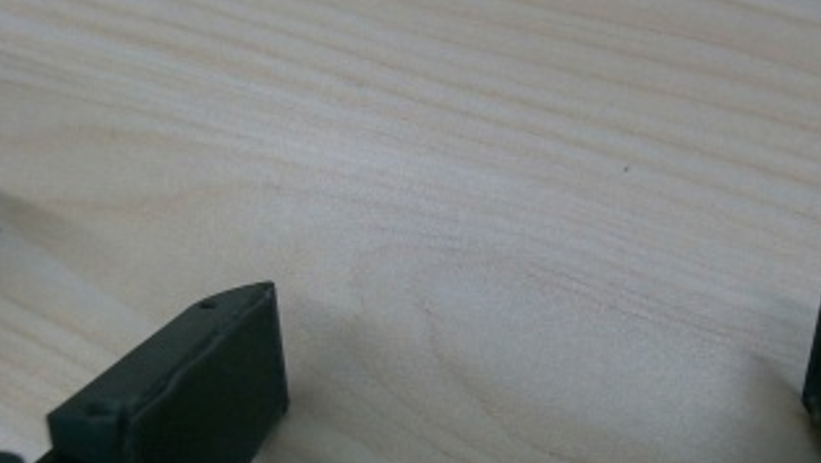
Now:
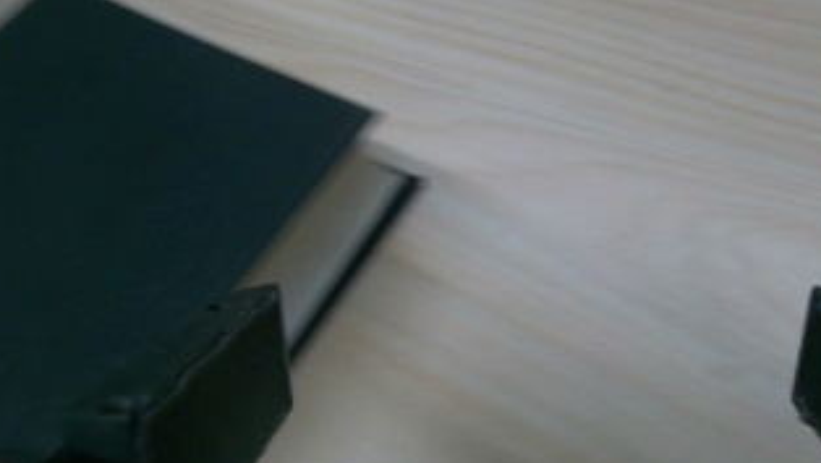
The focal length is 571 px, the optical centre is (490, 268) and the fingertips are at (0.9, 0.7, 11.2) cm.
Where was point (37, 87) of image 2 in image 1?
out of view
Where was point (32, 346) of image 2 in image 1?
out of view
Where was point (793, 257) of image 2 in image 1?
[499, 307]
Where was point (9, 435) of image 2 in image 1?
out of view
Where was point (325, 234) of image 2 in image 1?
out of view
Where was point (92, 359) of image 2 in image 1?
out of view
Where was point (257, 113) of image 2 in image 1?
out of view
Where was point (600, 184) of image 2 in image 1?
[248, 214]
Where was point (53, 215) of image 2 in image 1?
out of view
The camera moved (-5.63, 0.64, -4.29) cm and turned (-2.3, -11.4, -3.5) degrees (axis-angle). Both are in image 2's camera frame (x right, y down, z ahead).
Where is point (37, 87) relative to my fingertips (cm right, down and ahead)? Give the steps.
Same point in image 1: out of view, so can't triangulate
Depth by eye ~ 16.5 cm
Right of the camera ~ -13.3 cm
Down from the camera ~ -5.3 cm
From the fingertips = (right, down, depth) - fingertips = (-13.3, -5.3, 16.5) - (0.9, 0.7, 11.2) = (-14.2, -6.0, 5.3) cm
Between the fingers? no
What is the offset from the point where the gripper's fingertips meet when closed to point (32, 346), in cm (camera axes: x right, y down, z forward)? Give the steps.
Same point in image 1: out of view, so can't triangulate
Depth by eye ~ 12.9 cm
Right of the camera ~ -10.5 cm
Down from the camera ~ 1.8 cm
From the fingertips = (right, down, depth) - fingertips = (-10.5, 1.8, 12.9) - (0.9, 0.7, 11.2) = (-11.4, 1.1, 1.7) cm
Between the fingers? no
